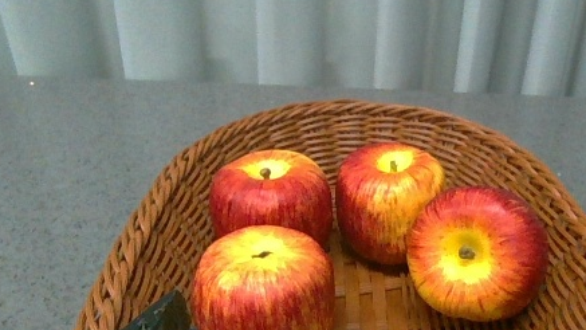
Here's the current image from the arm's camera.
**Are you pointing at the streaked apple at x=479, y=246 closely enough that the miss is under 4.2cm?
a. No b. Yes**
a

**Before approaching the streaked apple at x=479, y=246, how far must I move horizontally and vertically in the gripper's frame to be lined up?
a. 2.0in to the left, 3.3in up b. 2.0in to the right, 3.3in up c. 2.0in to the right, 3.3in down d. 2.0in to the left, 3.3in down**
c

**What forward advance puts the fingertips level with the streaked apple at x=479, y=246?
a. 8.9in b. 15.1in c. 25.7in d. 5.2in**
d

